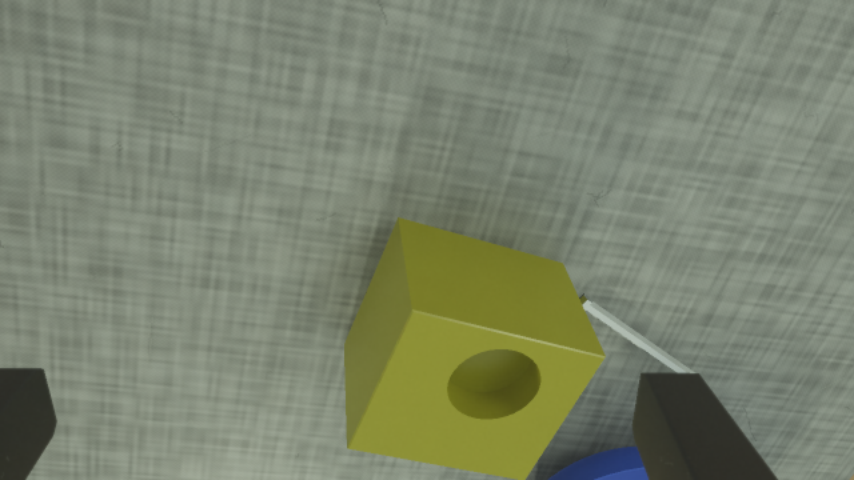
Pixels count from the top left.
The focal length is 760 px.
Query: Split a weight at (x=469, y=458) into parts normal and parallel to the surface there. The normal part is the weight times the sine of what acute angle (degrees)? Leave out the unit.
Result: 90
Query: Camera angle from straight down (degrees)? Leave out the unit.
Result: 34
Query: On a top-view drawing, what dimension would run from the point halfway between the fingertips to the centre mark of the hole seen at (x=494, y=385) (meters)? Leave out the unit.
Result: 0.103
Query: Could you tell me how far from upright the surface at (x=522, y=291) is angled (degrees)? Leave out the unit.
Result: 0
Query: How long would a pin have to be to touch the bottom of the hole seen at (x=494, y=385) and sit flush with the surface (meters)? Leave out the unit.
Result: 0.013
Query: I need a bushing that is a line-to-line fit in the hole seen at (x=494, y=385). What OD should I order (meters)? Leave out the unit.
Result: 0.030
